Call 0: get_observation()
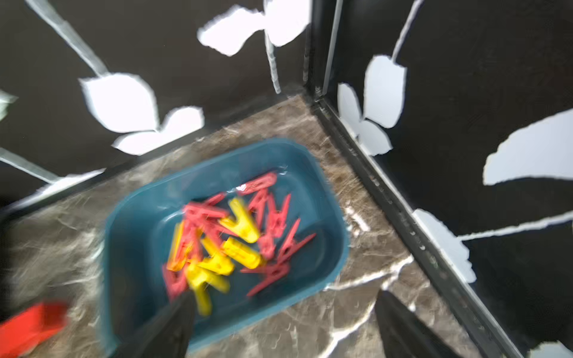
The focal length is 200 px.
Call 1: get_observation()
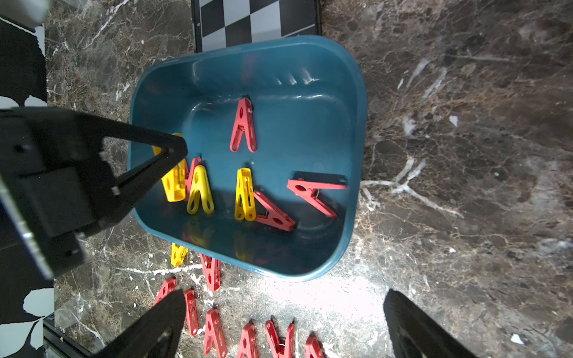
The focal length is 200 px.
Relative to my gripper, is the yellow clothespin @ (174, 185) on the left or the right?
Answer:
Left
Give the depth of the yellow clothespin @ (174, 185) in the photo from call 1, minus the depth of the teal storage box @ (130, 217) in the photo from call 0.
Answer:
-6.0 cm
